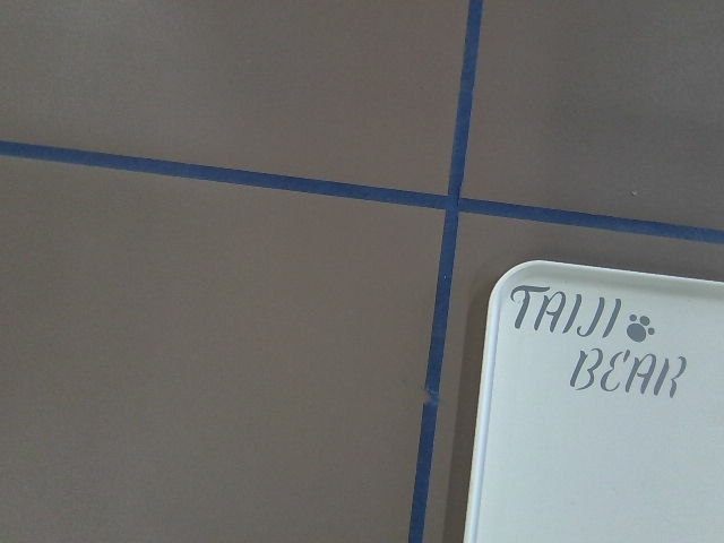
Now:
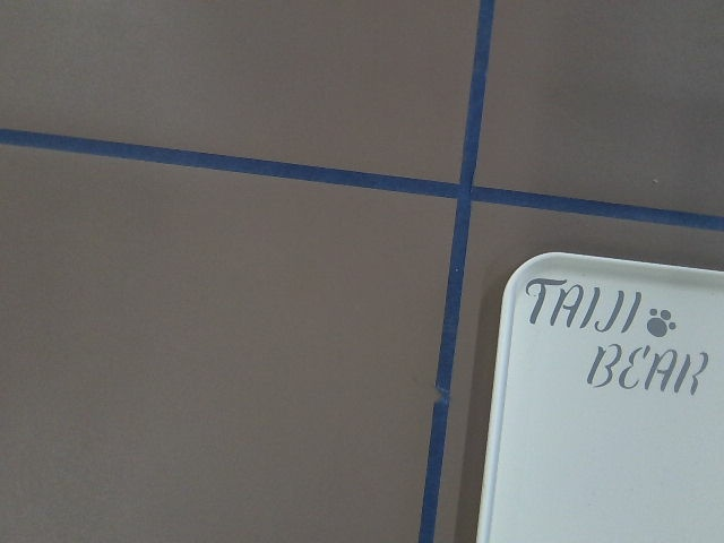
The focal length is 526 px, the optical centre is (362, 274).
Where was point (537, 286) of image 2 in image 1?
[522, 293]
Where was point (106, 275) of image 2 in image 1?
[112, 281]
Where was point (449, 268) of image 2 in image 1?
[438, 276]
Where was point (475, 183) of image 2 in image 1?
[462, 195]
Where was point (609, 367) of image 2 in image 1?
[590, 370]
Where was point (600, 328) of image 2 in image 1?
[582, 333]
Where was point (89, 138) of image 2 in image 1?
[98, 152]
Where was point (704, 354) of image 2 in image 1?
[682, 358]
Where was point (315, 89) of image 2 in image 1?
[311, 106]
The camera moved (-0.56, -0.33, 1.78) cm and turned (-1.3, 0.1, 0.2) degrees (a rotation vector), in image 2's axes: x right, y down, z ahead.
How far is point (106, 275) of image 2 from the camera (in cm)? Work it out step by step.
Match in image 1: (112, 281)
Lens distortion: small
Without the rotation = (112, 281) rotated by (1.3, -0.1, -0.2) degrees = (111, 270)
Disparity in x = 111 − 106 = 5 px, too small to triangulate
Depth by eye ≈ 34.4 cm
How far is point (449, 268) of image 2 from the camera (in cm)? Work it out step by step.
Match in image 1: (438, 276)
Lens distortion: small
Without the rotation = (438, 276) rotated by (1.3, -0.1, -0.2) degrees = (437, 264)
Disparity in x = 437 − 449 = -12 px
Pixels from centre = 437 − 362 = 75 px
Depth = (focal length × move right − pixels from centre × move ahead) / disparity = (526 × (-0.56) − 75 × 1.78) / (-12) = (-294.56 − 133.5) / (-12) = -428.06 / (-12) = 35.7 cm
